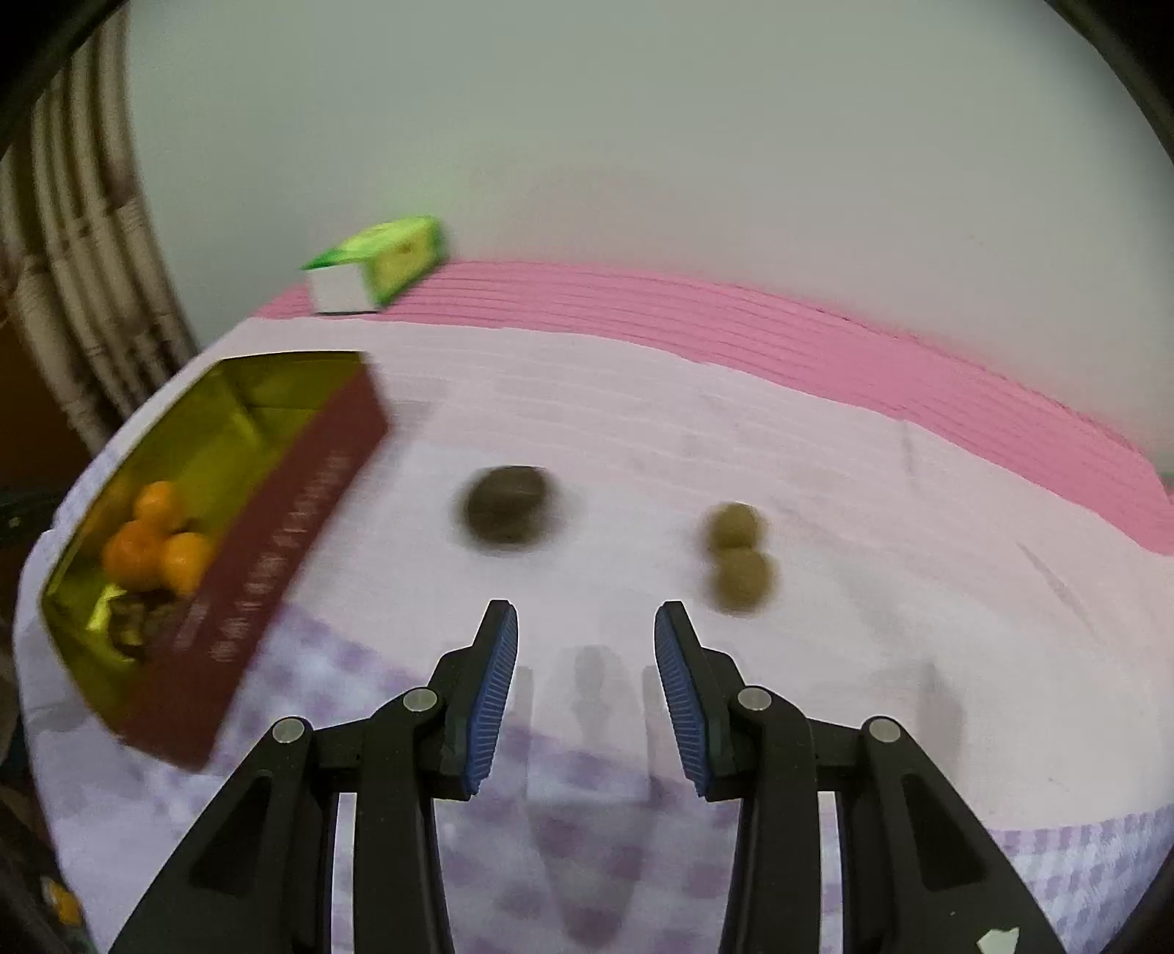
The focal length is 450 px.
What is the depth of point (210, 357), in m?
0.371
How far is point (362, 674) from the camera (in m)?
0.154
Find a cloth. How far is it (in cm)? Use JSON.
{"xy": [844, 529], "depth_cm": 19.2}
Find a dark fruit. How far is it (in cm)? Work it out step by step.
Pixel: (508, 507)
Edge pixels: (460, 507), (551, 507)
Size in the image = 551 - 460 = 91 px
Real size ≈ 3.8 cm
Depth = focal length * real size / size in the image = 450 * 3.8 / 91 = 18.8 cm
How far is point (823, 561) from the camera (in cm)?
18.2
